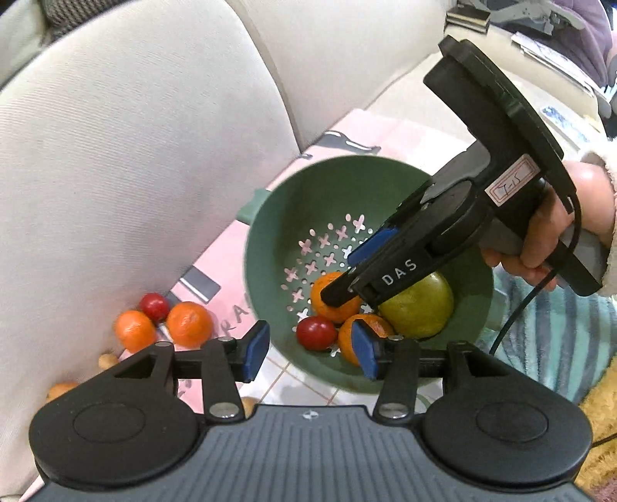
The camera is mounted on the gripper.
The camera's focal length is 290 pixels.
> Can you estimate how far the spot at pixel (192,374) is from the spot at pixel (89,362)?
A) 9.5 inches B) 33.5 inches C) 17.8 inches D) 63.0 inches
A)
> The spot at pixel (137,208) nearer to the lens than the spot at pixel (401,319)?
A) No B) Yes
A)
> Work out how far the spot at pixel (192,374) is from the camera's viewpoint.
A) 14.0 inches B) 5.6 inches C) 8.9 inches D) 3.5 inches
D)
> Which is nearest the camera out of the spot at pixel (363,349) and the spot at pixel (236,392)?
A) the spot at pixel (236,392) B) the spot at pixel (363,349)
A)
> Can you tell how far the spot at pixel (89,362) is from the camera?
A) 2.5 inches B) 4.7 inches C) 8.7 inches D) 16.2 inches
C)
